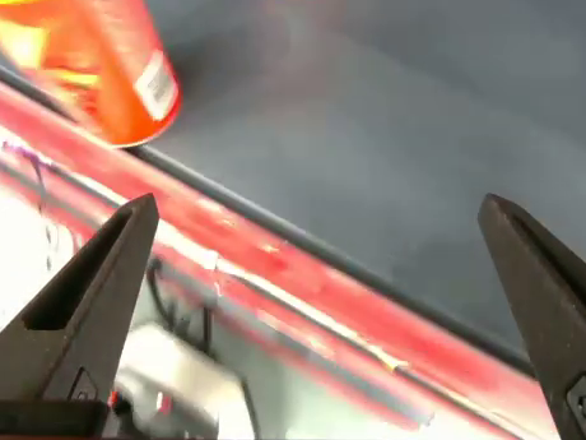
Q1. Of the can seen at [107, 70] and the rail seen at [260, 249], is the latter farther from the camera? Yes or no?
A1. Yes.

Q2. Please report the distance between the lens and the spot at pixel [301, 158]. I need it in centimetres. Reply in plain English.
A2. The distance from the camera to the spot at pixel [301, 158] is 25.4 cm.

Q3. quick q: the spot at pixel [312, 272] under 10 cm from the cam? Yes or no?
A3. No.

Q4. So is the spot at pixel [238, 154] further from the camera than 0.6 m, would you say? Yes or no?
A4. No.

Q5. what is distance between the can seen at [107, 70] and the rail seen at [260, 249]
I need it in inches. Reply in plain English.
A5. Going straight from the can seen at [107, 70] to the rail seen at [260, 249] covers 4.7 in.

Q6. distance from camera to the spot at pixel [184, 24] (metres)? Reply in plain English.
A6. Measured from the camera, the spot at pixel [184, 24] is 0.294 m away.

